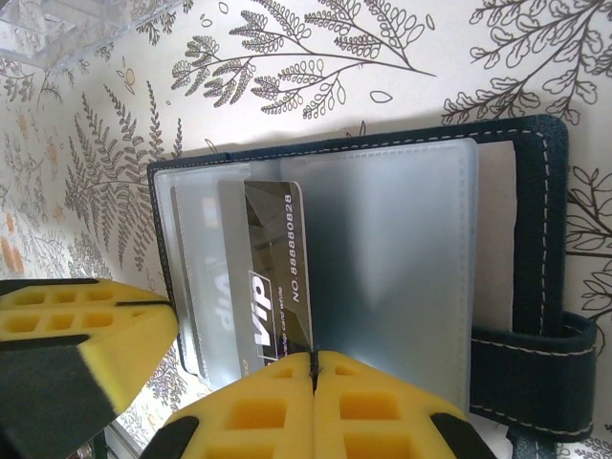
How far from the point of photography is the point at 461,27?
8.3 cm

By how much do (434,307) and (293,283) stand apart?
0.120 feet

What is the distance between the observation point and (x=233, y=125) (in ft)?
0.447

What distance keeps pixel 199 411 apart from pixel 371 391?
1.26 inches

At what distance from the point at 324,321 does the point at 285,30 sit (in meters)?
0.089

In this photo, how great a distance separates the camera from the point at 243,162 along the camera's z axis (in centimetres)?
12.8

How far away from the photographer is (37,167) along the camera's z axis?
0.927ft

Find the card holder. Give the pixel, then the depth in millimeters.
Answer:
(540, 230), 79 millimeters

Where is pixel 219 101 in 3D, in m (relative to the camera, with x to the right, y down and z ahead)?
(-0.033, -0.047, 0.139)

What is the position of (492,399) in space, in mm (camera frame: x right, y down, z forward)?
(42, 39, 85)

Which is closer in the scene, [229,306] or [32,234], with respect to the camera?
[229,306]

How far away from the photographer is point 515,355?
0.079m

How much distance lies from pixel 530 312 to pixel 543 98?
0.046 meters

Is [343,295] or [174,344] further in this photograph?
[174,344]

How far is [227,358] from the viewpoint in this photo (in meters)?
0.148

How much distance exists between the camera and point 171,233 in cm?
16.0

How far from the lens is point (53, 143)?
0.253 metres

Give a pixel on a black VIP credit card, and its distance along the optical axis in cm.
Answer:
(273,277), 10.9 cm

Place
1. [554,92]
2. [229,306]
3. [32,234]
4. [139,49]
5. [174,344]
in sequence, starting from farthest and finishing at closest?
[32,234]
[174,344]
[139,49]
[229,306]
[554,92]
